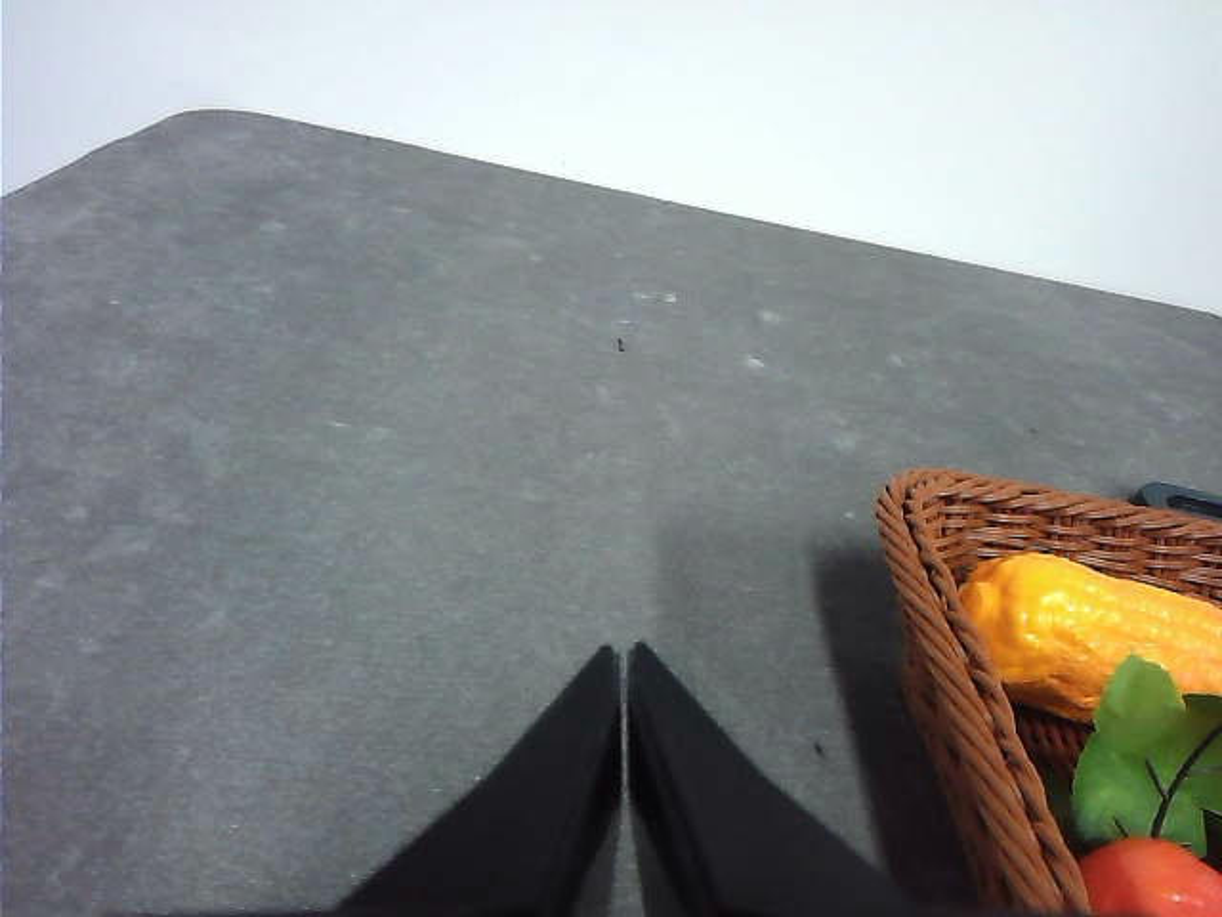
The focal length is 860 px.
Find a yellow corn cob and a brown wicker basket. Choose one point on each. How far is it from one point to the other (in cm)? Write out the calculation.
Yellow corn cob: pixel (1058, 621), depth ≈ 26.2 cm
Brown wicker basket: pixel (1003, 812), depth ≈ 18.8 cm
Gap across the image ≈ 5.5 cm
Depth gap = 26.2 - 18.8 = 7.4 cm
Total distance = √(gap across the image² + depth gap²) = √(5.5² + 7.4²) = 9.2 cm
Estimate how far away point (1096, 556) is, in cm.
31.3
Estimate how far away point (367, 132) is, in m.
0.707
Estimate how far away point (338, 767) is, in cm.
23.7
